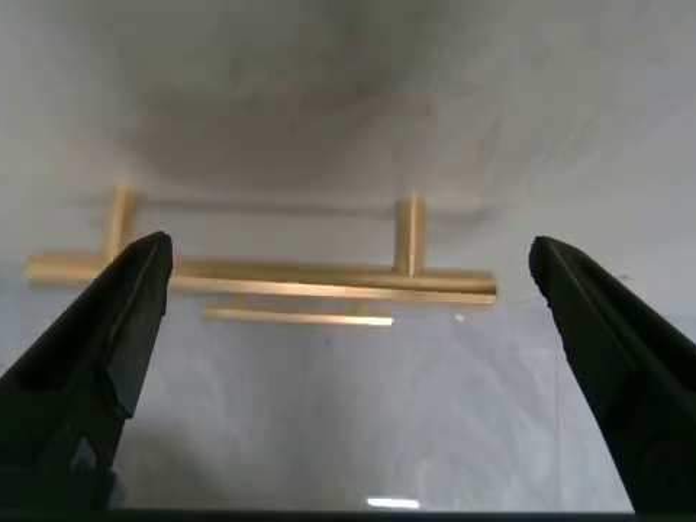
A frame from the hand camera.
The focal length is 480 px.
Input: what is distance of pixel 561,396 to the camera
Output: 56.5 centimetres
Input: depth of pixel 355,384
Output: 55.4 centimetres
Input: How far from the camera would you say pixel 160,355 is?
Output: 54.7 centimetres
Input: Report the depth value at pixel 271,447.
Output: 53.7 centimetres
